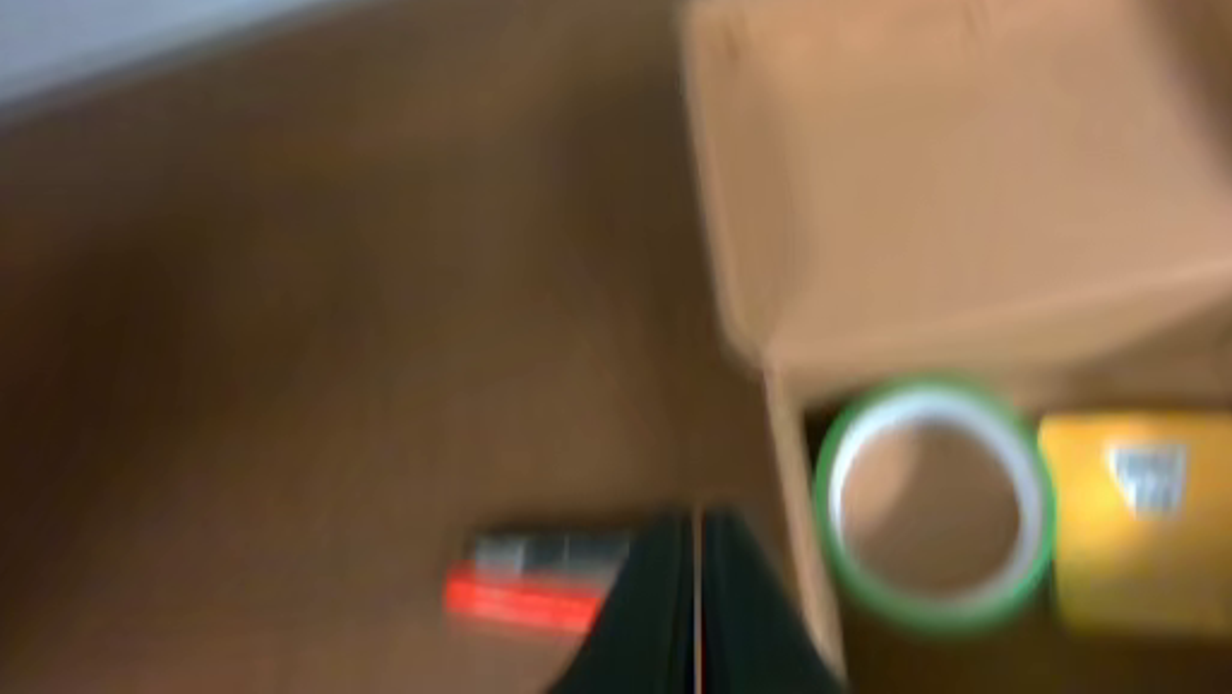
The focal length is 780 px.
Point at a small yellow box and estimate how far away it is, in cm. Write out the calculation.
Position in the image: (1163, 548)
Opposite edges: (1158, 414), (1158, 632)
Span in the image = 632 - 414 = 218 px
Actual span ~ 8.3 cm
Distance = focal length * actual span / span in the image = 780 * 8.3 / 218 = 29.7 cm
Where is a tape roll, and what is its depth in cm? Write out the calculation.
Position in the image: (911, 404)
Opposite edges: (935, 380), (935, 632)
Span in the image = 632 - 380 = 252 px
Actual span ~ 9.2 cm
Distance = focal length * actual span / span in the image = 780 * 9.2 / 252 = 28.5 cm
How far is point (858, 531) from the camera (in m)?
0.339
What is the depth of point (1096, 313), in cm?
27.2
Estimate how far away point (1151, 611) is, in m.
0.291
